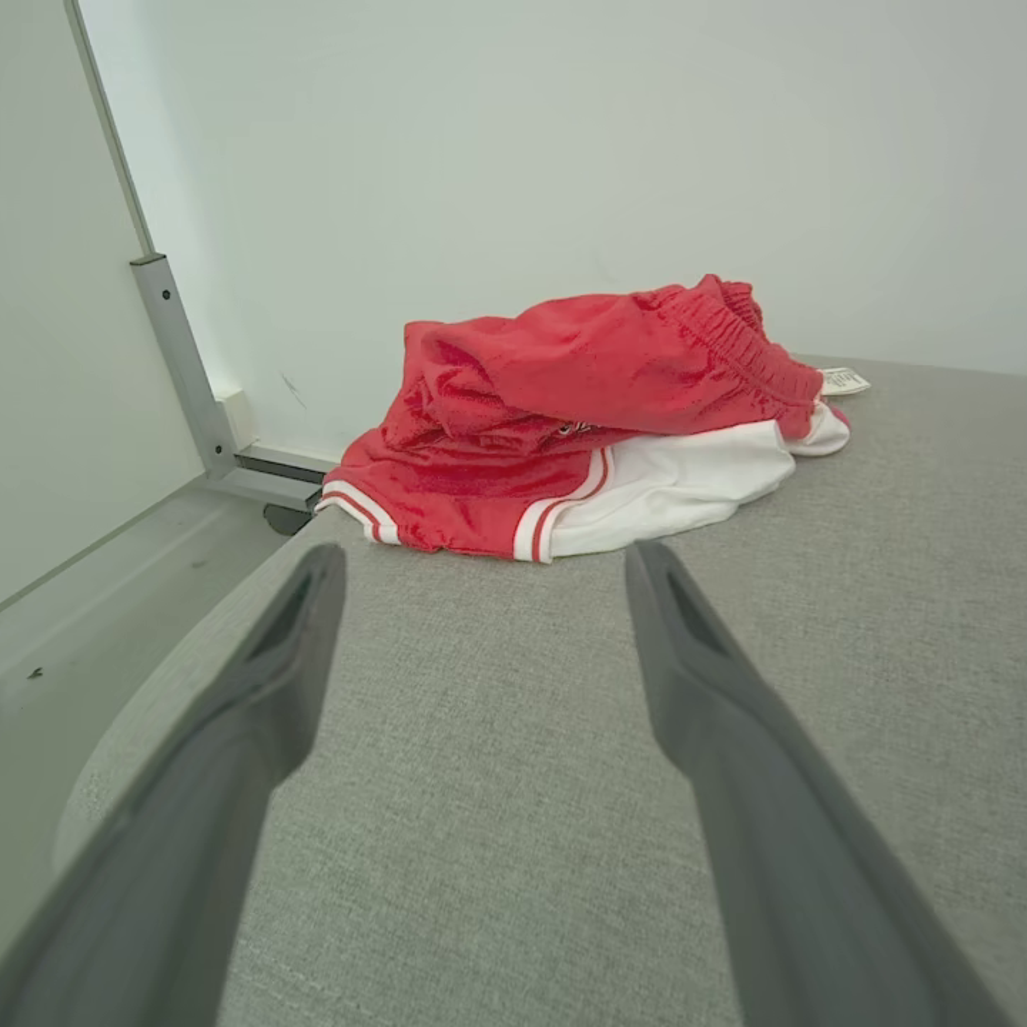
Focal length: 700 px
Question: Which is the more distant of the shorts at column 592, row 414 and the slanted metal post at column 180, row 355?
Answer: the slanted metal post

Question: How far is the slanted metal post at column 180, row 355 away from the shorts at column 592, row 414? A rough figure will do.
Answer: 77 cm

Question: Width across the shorts at column 592, row 414, please. A rough figure will do.
Answer: 12 cm

